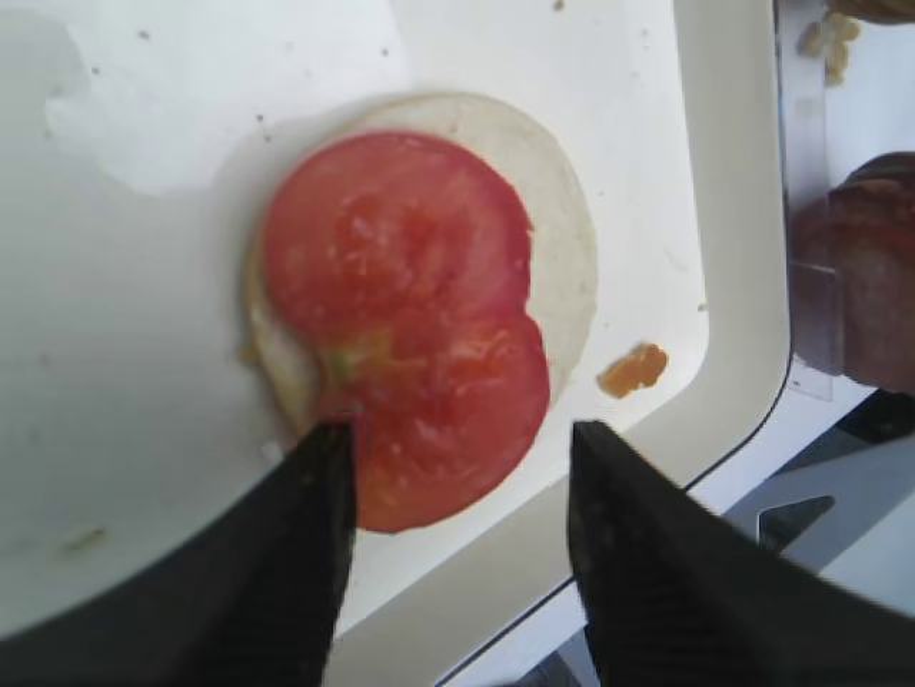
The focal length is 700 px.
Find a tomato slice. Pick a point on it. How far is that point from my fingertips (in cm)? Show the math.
Where the fingertips would meet: at (465, 471), depth ~ 12.1 cm
Tomato slice: at (392, 222), depth ~ 13.4 cm
Ahead = object depth - fingertip depth = 13.4 - 12.1 = 1.3 cm
Right of the fingertips ~ -1.4 cm
Down from the fingertips ~ -4.5 cm
Total distance = sqrt(ahead**2 + right**2 + down**2) = sqrt(1.3**2 + (-1.4)**2 + (-4.5)**2) = 4.9 cm
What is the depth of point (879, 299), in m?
0.206
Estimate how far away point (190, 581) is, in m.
0.071
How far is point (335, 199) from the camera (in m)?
0.131
